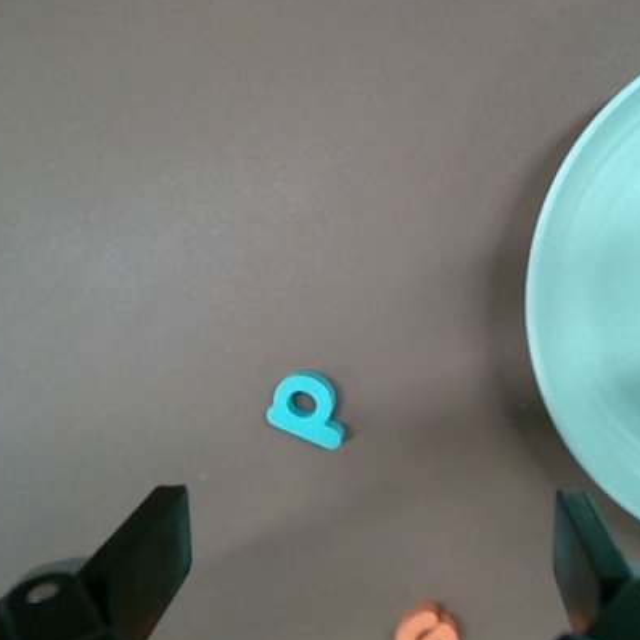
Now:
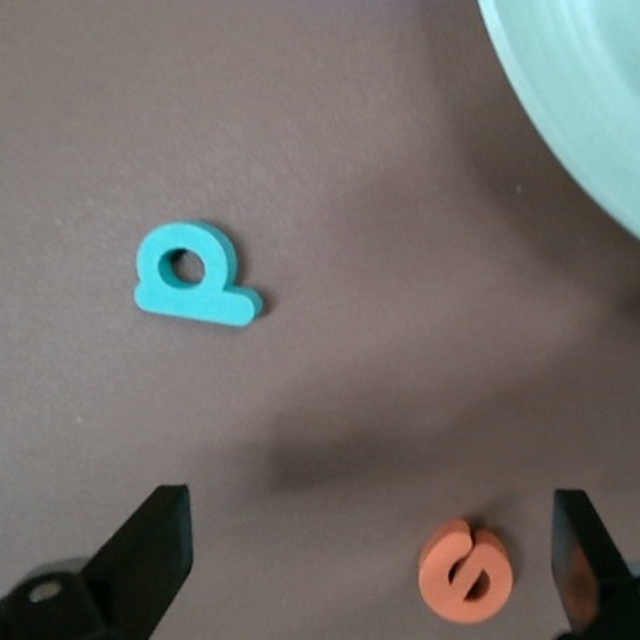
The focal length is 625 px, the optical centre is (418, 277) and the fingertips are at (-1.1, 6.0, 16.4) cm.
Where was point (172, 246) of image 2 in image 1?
[300, 389]
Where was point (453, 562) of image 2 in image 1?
[421, 630]
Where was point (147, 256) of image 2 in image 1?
[282, 391]
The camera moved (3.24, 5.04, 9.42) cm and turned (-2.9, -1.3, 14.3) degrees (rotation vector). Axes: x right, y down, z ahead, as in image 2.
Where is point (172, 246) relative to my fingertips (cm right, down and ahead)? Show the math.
Match in image 1: (300, 389)
Lens distortion: small
Corrected for the turn = (300, 389) rotated by (2.9, 1.3, -14.3) degrees = (342, 380)
Shift in x = 342 - 172 = 170 px
Pixels from centre = 342 - 418 = -76 px
Depth = (focal length * move right - pixels from centre * move ahead) / shift = (625 * 3.24 - (-76) * 9.42) / 170 = (2025 - (-715.92)) / 170 = 2740.92 / 170 = 16.1 cm
Right of the camera = (x - centre x) * depth / focal length = (172 - 418) * 16.1 / 625 = -6.3 cm
Down from the camera = (y - centre y) * depth / focal length = (246 - 277) * 16.1 / 625 = -0.8 cm
From the fingertips = (right, down, depth) - fingertips = (-6.3, -0.8, 16.1) - (-1.1, 6.0, 16.4) = (-5.2, -6.8, -0.3) cm
Between the fingers? no
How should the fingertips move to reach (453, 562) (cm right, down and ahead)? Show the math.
Match in image 1: (421, 630)
Lens distortion: small
Corrected for the turn = (421, 630) rotated by (2.9, 1.3, -14.3) degrees = (516, 577)
Shift in x = 516 - 453 = 63 px
Pixels from centre = 516 - 418 = 98 px
Depth = (focal length * move right - pixels from centre * move ahead) / shift = (625 * 3.24 - 98 * 9.42) / 63 = (2025 - 923.16) / 63 = 1101.84 / 63 = 17.5 cm
Right of the camera = (x - centre x) * depth / focal length = (453 - 418) * 17.5 / 625 = 1.0 cm
Down from the camera = (y - centre y) * depth / focal length = (562 - 277) * 17.5 / 625 = 8.0 cm
From the fingertips = (right, down, depth) - fingertips = (1.0, 8.0, 17.5) - (-1.1, 6.0, 16.4) = (2.1, 2.0, 1.1) cm
Between the fingers? no
